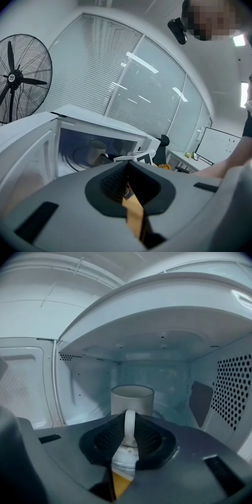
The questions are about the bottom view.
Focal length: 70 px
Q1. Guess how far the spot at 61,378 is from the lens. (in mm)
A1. 148 mm.

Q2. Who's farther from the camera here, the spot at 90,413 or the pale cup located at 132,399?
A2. The spot at 90,413.

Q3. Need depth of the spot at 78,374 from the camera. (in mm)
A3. 197 mm.

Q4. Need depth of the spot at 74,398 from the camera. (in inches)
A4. 7.2 in.

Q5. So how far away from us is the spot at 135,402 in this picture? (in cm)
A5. 11.3 cm.

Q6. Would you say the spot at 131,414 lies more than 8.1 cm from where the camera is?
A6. Yes.

